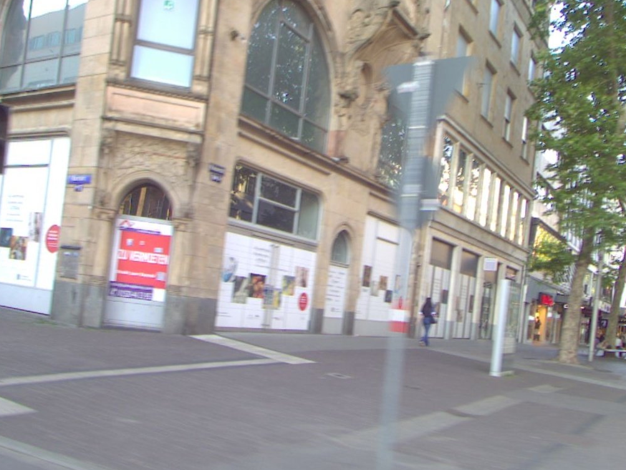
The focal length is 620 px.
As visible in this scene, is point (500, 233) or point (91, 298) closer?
point (91, 298)

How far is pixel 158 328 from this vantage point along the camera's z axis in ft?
45.4

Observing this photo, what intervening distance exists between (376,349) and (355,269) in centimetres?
320

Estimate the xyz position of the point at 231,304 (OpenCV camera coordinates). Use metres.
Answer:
(-2.05, 1.69, 15.34)

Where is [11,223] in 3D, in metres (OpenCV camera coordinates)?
(-7.55, -0.26, 15.36)

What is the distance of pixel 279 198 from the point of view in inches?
799

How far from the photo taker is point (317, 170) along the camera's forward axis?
59.3 ft

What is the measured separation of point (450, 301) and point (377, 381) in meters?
16.9

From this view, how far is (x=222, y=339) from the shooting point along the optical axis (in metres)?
14.3

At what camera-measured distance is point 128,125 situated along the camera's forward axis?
511 inches

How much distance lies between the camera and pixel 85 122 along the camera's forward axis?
44.3ft

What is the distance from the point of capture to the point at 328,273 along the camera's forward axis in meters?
18.8

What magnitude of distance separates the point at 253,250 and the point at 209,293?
2.43 metres

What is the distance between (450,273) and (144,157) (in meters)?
18.1

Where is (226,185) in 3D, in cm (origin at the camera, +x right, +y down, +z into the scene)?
(-201, -108, 1428)

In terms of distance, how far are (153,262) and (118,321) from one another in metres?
1.51

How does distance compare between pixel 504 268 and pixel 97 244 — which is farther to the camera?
pixel 504 268

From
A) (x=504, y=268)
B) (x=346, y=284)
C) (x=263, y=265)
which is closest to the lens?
(x=263, y=265)

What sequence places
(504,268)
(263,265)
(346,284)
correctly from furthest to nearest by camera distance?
(504,268) > (346,284) > (263,265)

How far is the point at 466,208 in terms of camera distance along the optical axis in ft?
93.7

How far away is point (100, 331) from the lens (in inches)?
511

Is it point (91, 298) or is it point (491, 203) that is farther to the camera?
point (491, 203)

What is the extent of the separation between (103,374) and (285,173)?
924 cm
